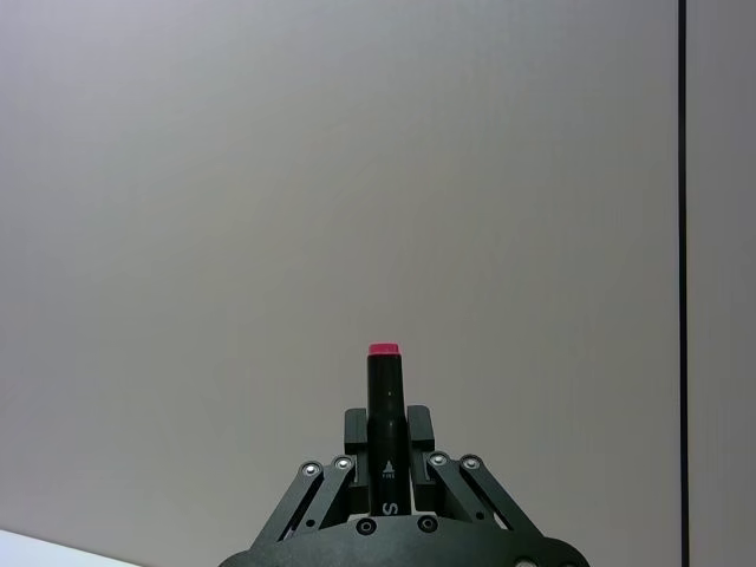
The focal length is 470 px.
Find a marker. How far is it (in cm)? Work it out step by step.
Position in the image: (386, 418)
Edges: (367, 429), (406, 428)
Size in pixels = √((406 - 367)² + (429 - 428)²) = 39 px
Actual size ≈ 1.3 cm
Depth = focal length × actual size / size in pixels = 470 × 1.3 / 39 = 15.7 cm
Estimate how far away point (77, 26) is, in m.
0.45
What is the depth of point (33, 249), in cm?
48.5
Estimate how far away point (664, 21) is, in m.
0.29
